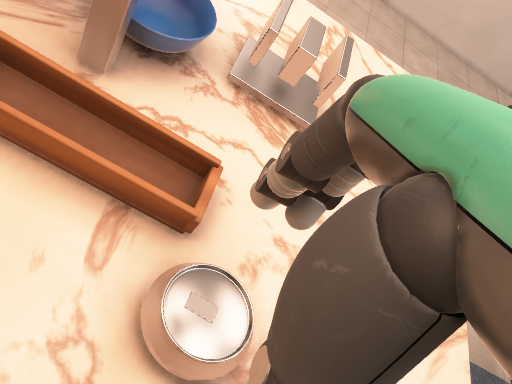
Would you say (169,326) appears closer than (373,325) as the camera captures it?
No

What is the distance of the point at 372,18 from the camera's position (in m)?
3.077

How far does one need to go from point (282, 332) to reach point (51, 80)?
1.174ft

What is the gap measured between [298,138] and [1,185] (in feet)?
0.849

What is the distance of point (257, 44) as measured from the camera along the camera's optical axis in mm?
510

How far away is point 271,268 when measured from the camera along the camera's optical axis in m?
0.431

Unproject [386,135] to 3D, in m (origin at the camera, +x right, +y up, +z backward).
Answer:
(0.034, 0.015, -0.120)

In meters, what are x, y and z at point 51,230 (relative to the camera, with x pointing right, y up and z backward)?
(-0.154, -0.029, -0.348)

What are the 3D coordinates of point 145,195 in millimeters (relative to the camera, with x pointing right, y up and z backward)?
(-89, -3, -372)

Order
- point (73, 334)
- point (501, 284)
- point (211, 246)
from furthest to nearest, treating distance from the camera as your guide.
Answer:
point (211, 246) > point (73, 334) > point (501, 284)

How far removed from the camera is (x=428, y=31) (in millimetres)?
3386

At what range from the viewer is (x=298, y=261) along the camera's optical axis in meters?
0.113

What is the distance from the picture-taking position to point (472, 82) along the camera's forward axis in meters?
3.356

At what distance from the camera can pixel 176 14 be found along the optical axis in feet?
1.777

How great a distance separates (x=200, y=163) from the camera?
0.422 m

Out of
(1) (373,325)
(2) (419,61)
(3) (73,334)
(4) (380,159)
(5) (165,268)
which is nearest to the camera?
(1) (373,325)

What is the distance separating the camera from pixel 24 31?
0.434 meters

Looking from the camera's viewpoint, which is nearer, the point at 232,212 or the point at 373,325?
the point at 373,325

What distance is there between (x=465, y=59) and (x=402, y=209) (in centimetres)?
383.9

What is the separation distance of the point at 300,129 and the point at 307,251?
1.521ft

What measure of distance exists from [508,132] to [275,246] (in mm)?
364

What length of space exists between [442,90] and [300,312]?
0.217ft

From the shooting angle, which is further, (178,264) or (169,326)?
(178,264)
